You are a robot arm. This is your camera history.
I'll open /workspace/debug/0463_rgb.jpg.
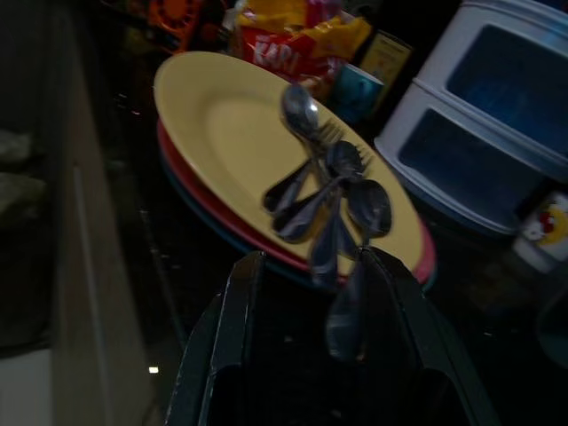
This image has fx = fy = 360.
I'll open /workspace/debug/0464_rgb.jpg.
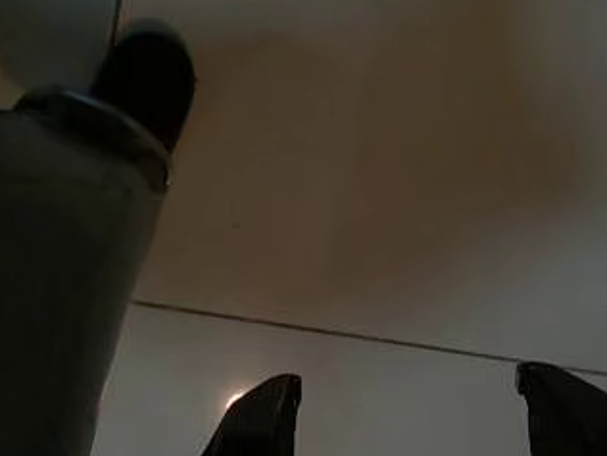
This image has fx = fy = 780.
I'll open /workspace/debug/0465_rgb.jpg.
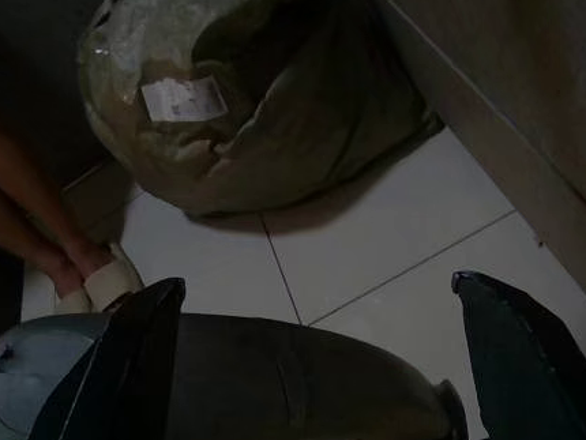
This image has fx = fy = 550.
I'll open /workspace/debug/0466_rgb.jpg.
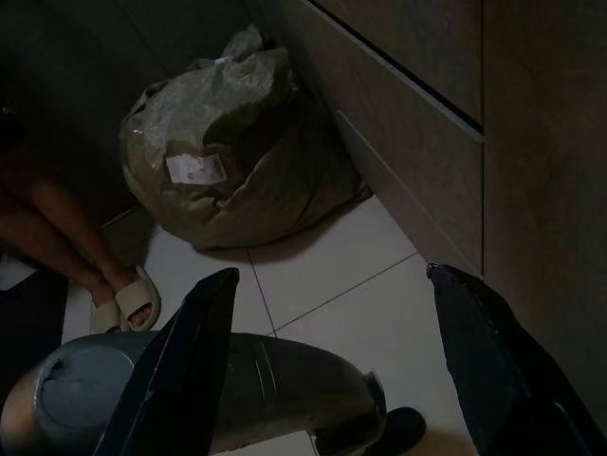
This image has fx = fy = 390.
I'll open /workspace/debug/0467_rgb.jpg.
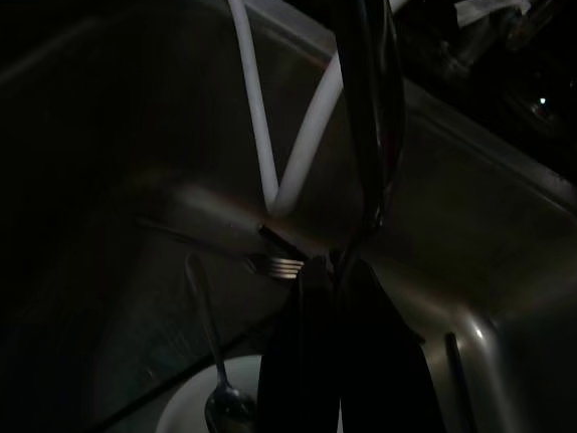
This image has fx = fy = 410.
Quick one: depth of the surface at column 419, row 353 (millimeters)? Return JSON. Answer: {"value_mm": 75}
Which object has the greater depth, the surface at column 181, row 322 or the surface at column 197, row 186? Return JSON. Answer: {"value": "surface at column 197, row 186"}
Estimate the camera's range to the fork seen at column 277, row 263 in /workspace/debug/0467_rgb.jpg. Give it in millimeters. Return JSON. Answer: {"value_mm": 424}
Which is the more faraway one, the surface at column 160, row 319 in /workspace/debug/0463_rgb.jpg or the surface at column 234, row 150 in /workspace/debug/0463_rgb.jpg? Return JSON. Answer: {"value": "surface at column 234, row 150 in /workspace/debug/0463_rgb.jpg"}
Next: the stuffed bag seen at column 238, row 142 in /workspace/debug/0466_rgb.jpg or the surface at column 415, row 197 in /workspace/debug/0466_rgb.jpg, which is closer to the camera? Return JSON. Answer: {"value": "surface at column 415, row 197 in /workspace/debug/0466_rgb.jpg"}
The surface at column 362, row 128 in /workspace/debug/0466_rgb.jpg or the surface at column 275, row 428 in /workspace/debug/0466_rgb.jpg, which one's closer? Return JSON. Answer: {"value": "surface at column 275, row 428 in /workspace/debug/0466_rgb.jpg"}
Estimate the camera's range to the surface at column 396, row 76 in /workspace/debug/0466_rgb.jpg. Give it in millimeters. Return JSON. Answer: {"value_mm": 423}
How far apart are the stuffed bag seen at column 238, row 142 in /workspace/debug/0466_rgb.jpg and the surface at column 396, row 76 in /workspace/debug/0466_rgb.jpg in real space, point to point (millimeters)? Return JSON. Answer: {"value_mm": 437}
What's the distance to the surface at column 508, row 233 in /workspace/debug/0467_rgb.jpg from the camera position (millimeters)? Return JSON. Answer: {"value_mm": 417}
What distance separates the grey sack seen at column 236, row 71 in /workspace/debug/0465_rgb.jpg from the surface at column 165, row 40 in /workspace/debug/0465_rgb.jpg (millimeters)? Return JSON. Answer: {"value_mm": 109}
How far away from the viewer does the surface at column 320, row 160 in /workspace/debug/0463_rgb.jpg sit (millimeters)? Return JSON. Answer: {"value_mm": 290}
